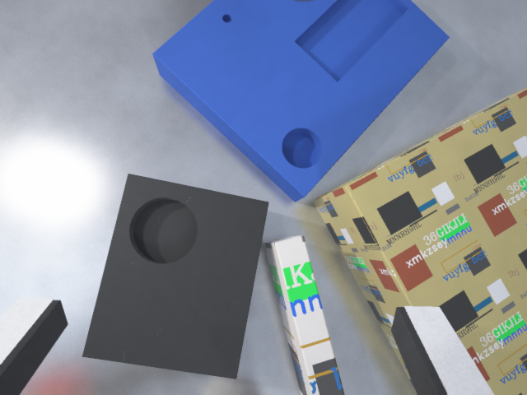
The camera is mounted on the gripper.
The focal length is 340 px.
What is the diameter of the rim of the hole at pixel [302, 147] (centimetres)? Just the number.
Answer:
2.6
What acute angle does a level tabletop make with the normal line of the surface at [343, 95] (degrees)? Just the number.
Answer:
90
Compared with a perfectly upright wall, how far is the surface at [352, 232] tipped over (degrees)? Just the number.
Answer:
0
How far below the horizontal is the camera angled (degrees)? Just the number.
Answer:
79
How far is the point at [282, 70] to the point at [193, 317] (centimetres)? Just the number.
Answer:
15.5
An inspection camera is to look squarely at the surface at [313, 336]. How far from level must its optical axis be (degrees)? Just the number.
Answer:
90
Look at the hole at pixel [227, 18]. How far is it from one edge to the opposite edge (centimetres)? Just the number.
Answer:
0.6
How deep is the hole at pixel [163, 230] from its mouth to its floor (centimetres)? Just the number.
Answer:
0.9
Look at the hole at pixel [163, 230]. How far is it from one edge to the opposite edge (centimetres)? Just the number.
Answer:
3.5
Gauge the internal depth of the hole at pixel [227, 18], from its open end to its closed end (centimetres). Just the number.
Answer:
0.5
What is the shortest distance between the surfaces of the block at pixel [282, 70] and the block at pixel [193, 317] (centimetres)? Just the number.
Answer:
1.9
